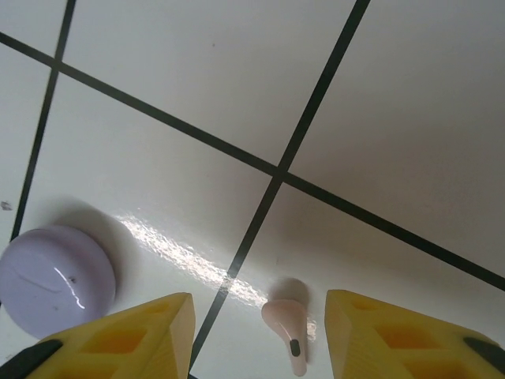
(1) How far must the end effector move forward until its tips are level with the lilac disc case near column 55, row 276, in cm?
Solution: 2.4 cm more.
(2) Is the closest approach of the TCP's axis to the lilac disc case near column 55, row 276 within 4 cm?
Solution: No.
